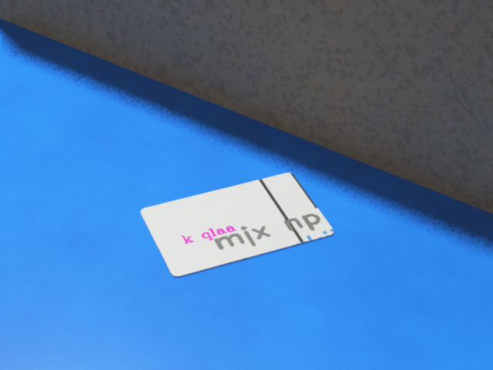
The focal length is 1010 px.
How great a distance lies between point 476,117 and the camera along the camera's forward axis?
496 mm

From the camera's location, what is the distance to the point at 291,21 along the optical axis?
531 millimetres

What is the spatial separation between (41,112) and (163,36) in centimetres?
8.4

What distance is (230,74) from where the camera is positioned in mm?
577

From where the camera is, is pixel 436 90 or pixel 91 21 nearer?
pixel 436 90

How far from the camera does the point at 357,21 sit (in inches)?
19.96

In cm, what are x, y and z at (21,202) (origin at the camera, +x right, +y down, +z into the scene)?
(-11.6, 0.9, 52.5)

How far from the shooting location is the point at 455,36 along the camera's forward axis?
479mm

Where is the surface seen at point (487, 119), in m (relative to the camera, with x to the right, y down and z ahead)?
(0.117, -0.032, 0.493)

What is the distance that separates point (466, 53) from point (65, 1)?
0.873 ft

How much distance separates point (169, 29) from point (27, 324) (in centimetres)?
20.7

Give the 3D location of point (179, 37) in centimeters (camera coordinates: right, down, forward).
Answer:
(-3.8, -8.5, 58.5)

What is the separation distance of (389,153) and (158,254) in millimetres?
137

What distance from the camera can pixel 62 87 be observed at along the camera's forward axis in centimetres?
60.9

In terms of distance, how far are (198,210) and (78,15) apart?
177 millimetres

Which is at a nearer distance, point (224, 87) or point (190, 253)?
point (190, 253)

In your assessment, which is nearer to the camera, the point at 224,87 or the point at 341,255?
the point at 341,255

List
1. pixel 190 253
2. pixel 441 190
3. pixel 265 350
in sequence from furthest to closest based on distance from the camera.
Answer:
pixel 441 190
pixel 190 253
pixel 265 350

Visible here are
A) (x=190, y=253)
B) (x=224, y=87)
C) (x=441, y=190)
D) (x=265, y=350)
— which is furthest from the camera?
(x=224, y=87)

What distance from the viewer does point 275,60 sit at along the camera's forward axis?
55.2 centimetres

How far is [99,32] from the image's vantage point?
2.045 feet

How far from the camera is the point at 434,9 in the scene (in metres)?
0.478

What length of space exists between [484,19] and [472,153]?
0.245 ft
